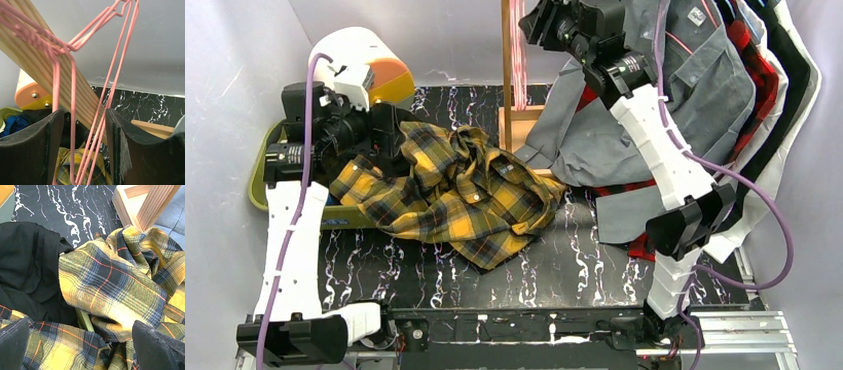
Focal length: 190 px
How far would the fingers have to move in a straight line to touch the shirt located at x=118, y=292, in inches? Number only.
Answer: 3.8
